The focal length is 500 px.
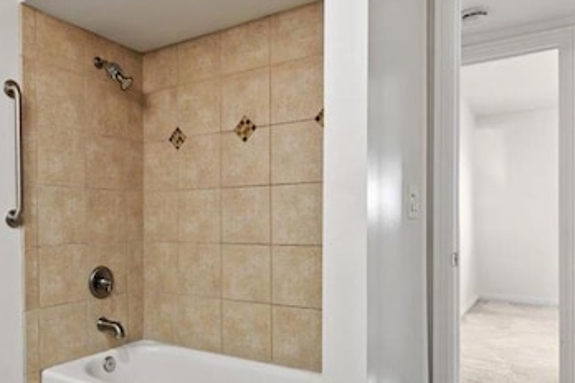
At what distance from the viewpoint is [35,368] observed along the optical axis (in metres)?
2.10

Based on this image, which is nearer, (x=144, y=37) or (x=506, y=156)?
(x=144, y=37)

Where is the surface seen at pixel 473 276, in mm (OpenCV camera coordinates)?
(2199, 1054, 6521)

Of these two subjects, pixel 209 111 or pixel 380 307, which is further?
pixel 209 111

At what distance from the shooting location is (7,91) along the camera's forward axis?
6.66ft

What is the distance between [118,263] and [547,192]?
5.57 metres

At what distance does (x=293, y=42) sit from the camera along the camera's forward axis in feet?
7.95

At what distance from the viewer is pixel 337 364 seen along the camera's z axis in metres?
1.38

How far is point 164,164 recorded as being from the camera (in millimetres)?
2754

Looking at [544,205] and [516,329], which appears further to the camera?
[544,205]

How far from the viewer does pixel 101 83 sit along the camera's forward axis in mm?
2528

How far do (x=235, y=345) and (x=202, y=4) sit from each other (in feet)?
5.43

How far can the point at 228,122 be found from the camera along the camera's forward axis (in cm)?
257

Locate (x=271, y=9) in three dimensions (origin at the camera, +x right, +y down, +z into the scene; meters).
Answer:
(-0.09, -0.84, 2.41)

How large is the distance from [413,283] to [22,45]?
193cm

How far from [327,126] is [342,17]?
0.29m

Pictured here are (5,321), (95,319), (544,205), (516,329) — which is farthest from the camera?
(544,205)

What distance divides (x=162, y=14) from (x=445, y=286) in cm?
172

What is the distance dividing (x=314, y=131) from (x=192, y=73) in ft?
2.60

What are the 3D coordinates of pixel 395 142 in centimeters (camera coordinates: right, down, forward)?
(32, -15, 166)

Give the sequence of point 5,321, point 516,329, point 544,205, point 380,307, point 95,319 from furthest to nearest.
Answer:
point 544,205 → point 516,329 → point 95,319 → point 5,321 → point 380,307

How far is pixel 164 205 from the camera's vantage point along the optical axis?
2745 millimetres

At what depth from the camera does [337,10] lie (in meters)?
1.42
